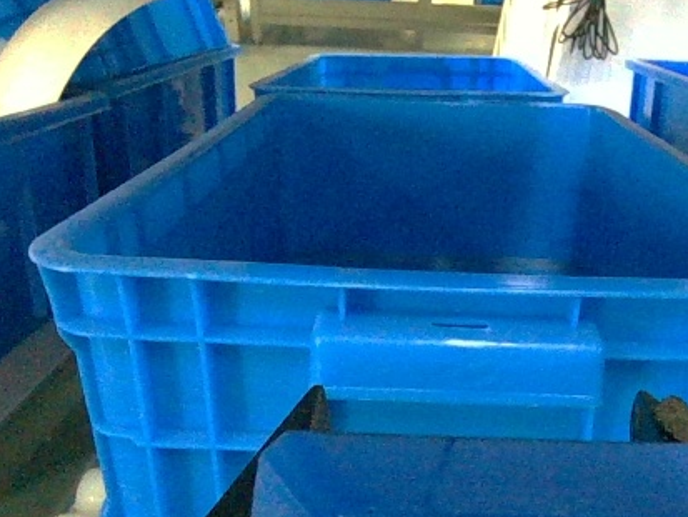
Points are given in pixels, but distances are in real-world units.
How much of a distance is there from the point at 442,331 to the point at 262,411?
8.1 cm

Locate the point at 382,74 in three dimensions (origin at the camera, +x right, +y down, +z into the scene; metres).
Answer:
(0.059, -0.281, 1.032)

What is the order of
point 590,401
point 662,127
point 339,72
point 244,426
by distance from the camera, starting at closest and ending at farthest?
1. point 590,401
2. point 244,426
3. point 662,127
4. point 339,72

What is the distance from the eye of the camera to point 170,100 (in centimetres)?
81.1

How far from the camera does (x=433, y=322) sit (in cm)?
23.2

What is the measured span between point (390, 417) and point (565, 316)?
0.255 ft

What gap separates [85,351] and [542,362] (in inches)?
6.63

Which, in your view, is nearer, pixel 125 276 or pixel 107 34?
pixel 125 276

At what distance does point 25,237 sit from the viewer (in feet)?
1.723

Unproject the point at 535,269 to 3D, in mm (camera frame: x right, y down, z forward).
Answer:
(183, 11, 629)

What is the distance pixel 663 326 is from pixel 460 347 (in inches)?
2.96

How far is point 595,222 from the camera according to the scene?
0.566 meters

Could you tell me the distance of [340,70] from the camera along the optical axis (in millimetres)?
1038

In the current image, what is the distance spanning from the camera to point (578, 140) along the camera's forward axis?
0.600m

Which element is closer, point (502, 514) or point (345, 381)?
point (502, 514)

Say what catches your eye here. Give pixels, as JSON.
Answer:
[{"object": "large blue crate", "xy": [460, 292]}]

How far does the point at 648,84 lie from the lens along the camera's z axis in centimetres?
89.9

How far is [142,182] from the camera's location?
346 mm
